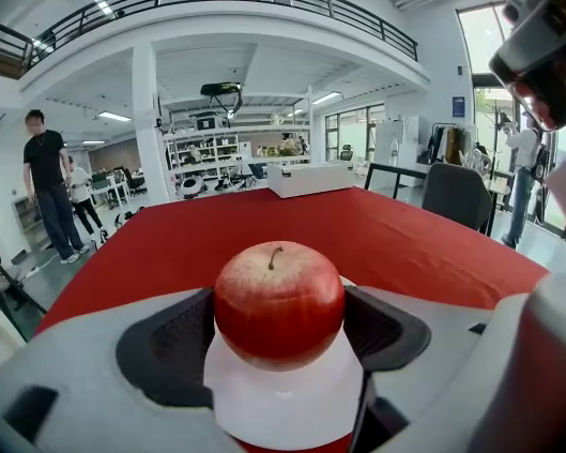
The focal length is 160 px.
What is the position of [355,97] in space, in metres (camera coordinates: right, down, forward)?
(2.479, -4.230, 4.171)

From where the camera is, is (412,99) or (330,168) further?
(412,99)

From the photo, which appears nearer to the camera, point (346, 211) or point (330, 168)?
point (346, 211)

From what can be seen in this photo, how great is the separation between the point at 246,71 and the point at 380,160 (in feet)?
13.501

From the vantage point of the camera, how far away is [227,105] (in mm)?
1858

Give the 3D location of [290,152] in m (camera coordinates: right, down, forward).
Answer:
(0.109, -1.035, 2.119)

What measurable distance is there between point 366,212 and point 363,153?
5718 mm

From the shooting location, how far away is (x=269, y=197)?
44.5 centimetres

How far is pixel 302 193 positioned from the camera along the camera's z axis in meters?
0.434

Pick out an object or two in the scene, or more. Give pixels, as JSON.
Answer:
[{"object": "plate", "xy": [285, 409]}, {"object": "apple", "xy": [280, 302]}]

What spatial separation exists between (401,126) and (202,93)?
4.342 meters

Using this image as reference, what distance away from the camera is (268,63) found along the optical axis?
2.272 meters

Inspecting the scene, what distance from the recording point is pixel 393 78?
2496mm

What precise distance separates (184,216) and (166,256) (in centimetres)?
15.8

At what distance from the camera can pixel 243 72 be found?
8.069 feet

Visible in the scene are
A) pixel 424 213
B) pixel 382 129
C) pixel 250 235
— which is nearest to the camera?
pixel 250 235

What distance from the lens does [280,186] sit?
1.369ft

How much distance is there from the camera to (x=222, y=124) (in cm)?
185.3
